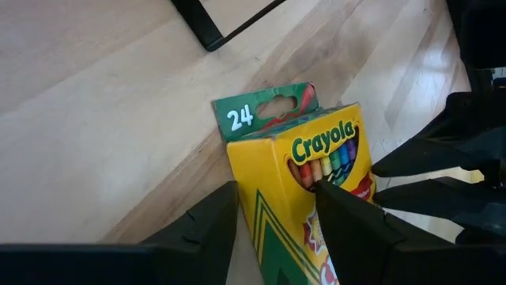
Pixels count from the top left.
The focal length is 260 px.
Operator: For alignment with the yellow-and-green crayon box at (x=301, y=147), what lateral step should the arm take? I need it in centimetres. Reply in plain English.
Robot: 0.8 centimetres to the right, roughly.
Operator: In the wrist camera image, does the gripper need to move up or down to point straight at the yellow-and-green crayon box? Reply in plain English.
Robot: Up, as the camera sees it.
